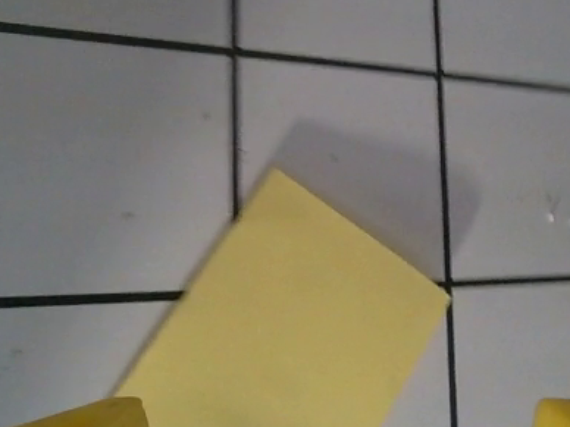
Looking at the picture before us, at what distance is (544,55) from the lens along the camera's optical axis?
11.62 inches

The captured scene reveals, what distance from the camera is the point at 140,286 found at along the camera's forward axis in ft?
0.739

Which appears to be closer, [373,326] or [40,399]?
[40,399]

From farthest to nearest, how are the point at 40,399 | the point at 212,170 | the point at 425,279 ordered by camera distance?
the point at 425,279 > the point at 212,170 > the point at 40,399

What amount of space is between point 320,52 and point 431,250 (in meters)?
0.103

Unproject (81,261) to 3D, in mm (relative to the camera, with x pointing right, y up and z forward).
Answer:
(-75, -18, 220)

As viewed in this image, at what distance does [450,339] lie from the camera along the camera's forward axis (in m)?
0.263

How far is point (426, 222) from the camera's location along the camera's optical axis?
0.265m

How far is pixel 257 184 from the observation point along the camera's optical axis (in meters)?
0.243

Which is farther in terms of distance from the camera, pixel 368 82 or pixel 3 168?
pixel 368 82

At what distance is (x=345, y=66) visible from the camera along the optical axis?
0.261 m

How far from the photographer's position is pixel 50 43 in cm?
22.4

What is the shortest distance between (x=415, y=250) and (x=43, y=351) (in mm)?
157

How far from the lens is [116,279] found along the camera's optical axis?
0.223 m

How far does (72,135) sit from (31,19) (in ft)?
0.150

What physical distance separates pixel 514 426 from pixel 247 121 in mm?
190

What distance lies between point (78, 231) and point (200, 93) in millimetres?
72

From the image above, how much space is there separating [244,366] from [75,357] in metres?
0.063

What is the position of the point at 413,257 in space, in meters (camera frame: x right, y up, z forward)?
(0.059, -0.020, 0.261)

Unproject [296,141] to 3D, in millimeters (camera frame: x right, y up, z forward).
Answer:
(5, 31, 249)

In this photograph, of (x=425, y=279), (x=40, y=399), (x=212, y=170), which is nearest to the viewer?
(x=40, y=399)

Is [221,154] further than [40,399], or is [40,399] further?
[221,154]

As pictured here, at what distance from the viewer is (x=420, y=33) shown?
273 millimetres
